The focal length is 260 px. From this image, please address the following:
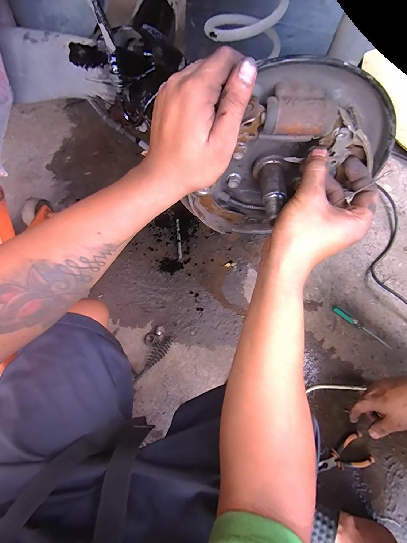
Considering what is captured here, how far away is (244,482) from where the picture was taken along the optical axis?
0.729ft

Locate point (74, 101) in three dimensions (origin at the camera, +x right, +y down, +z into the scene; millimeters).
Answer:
(-536, -706, 1063)

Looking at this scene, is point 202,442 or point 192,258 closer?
point 202,442

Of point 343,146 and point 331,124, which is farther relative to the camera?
point 343,146

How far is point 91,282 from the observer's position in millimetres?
242

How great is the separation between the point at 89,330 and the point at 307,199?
375mm

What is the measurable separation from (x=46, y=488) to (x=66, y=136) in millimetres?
1175

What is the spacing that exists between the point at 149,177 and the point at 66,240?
0.298ft

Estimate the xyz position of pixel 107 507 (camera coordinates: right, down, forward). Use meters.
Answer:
(-0.110, 0.271, 0.293)

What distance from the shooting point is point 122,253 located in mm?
807

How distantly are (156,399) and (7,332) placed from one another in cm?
53.2

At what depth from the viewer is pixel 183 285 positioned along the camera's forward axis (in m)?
0.78

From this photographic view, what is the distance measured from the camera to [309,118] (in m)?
0.21

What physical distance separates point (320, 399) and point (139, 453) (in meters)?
0.51

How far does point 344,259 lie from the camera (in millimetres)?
800

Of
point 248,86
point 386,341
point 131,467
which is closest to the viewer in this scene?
point 248,86

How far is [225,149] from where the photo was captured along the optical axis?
0.679 feet

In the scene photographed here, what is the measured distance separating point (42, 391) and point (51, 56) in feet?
1.47

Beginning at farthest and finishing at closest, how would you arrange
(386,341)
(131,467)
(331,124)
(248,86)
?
(386,341), (131,467), (331,124), (248,86)

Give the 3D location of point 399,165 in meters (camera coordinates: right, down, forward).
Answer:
(0.719, -0.388, 0.935)

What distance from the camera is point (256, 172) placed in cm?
30.4

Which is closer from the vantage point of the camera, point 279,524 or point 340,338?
point 279,524

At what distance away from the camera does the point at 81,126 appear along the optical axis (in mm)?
1010
